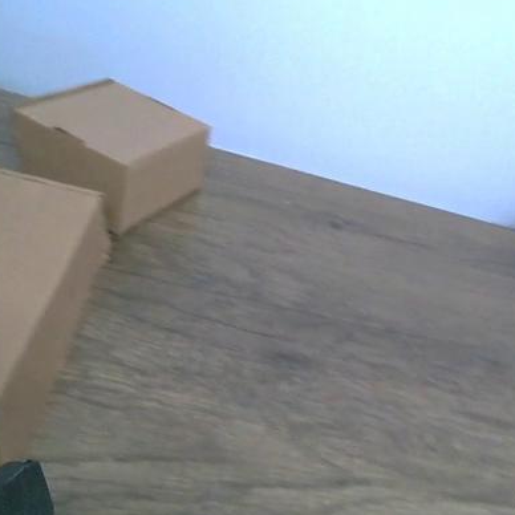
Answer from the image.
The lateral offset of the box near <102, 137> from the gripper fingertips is 0.134 m to the left.
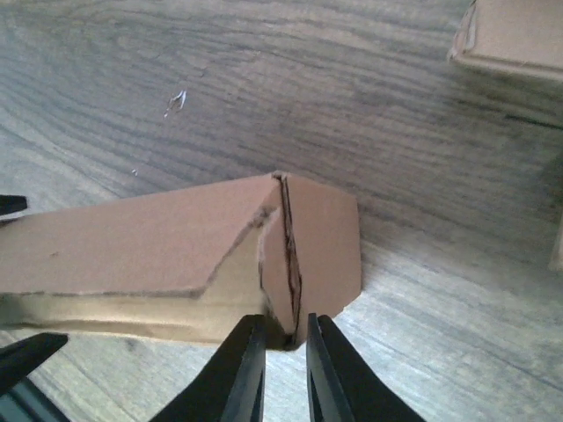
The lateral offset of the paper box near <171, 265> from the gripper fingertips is 0.025 m to the left.
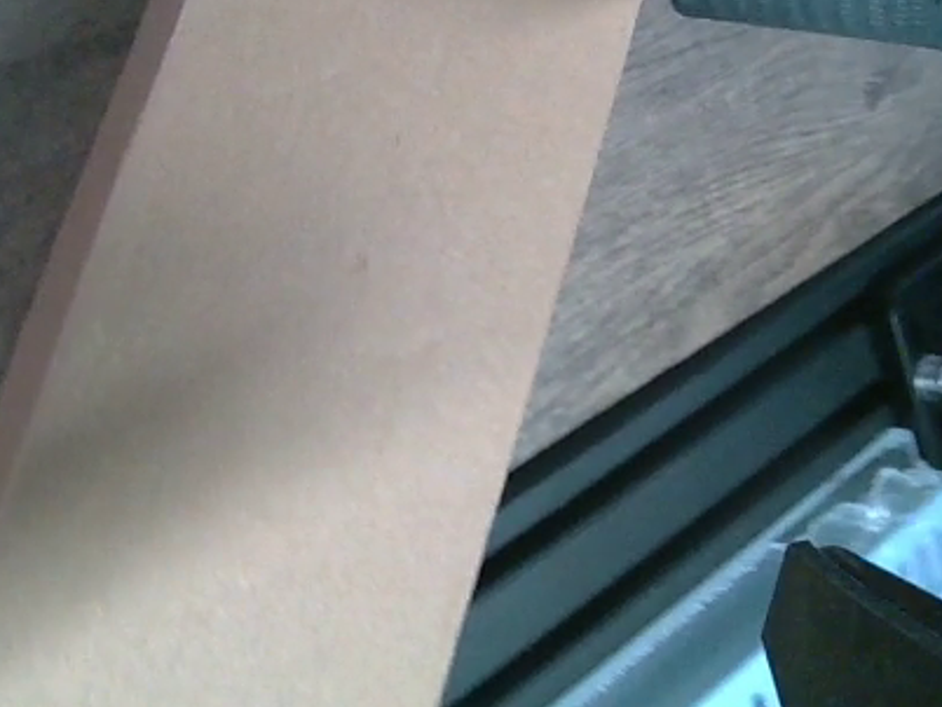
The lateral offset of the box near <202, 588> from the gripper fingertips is 0.025 m to the left.
